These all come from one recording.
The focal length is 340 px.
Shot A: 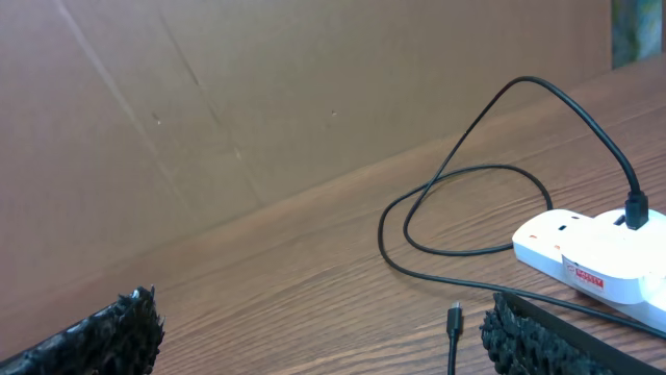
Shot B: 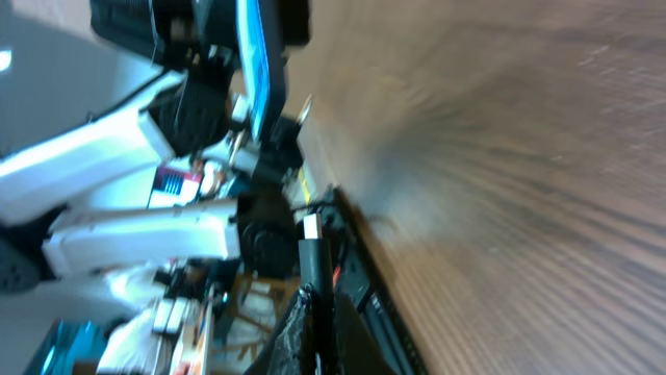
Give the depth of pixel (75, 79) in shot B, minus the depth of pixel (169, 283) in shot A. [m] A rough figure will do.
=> 2.46
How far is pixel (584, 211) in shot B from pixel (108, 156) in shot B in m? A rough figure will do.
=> 0.39
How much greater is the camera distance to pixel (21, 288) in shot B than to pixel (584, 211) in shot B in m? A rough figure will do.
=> 0.13
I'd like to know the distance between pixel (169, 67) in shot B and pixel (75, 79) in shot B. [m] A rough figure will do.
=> 3.57
